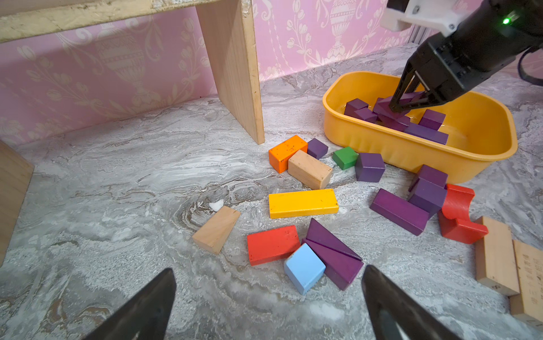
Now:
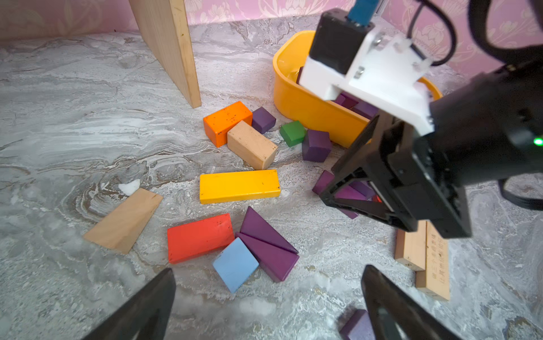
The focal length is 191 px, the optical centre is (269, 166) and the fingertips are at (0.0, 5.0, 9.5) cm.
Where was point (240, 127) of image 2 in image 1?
[298, 155]
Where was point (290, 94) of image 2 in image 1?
[340, 125]
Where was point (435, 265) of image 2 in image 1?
[533, 289]
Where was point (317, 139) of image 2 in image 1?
[370, 160]
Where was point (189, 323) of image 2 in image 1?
[267, 316]
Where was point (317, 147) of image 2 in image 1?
[370, 168]
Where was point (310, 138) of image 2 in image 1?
[363, 160]
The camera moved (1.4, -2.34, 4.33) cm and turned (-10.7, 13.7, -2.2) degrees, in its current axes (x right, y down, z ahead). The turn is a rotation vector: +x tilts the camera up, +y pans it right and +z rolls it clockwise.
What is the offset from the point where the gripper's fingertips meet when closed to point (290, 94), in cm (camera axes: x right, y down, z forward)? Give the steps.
In image 1: (340, 125)
Lens distortion: small
Without the rotation = (340, 125) rotated by (10.7, -13.7, 2.2) degrees = (296, 91)
Disparity in x = 296 - 290 = 6 px, too small to triangulate
Depth ≈ 25.8 cm
Right of the camera ≈ 2.9 cm
Down from the camera ≈ -9.1 cm
From the fingertips = (right, down, depth) - fingertips = (2.9, -9.1, 25.8) - (0.0, 5.0, 9.5) = (2.9, -14.1, 16.3) cm
Would the fingertips close on that exact spot? no
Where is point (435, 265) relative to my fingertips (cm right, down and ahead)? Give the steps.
In image 1: (533, 289)
Lens distortion: small
Without the rotation = (533, 289) rotated by (10.7, -13.7, 2.2) degrees = (415, 230)
Disparity in y = 230 - 265 = -35 px
Pixels from centre = 230 - 166 = 64 px
Depth = (focal length × move down - pixels from centre × move ahead) / disparity = (191 × (-2.34) - 64 × 4.33) / (-35) = (-446.94 - 277.12) / (-35) = -724.06 / (-35) = 20.7 cm
Right of the camera ≈ 18.1 cm
Down from the camera ≈ 10.0 cm
From the fingertips = (right, down, depth) - fingertips = (18.1, 10.0, 20.7) - (0.0, 5.0, 9.5) = (18.1, 5.0, 11.2) cm
Would the fingertips close on that exact spot? no
